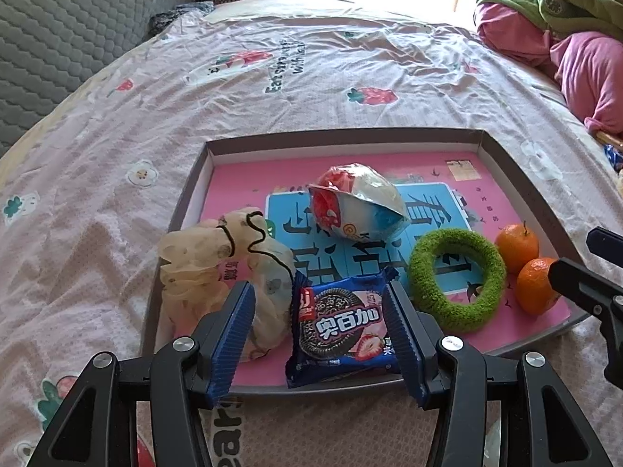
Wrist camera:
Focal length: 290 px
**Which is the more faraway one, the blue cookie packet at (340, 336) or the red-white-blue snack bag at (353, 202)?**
The red-white-blue snack bag

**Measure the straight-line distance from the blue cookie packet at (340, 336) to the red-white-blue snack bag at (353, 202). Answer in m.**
0.083 m

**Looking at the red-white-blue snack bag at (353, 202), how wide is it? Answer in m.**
0.062 m

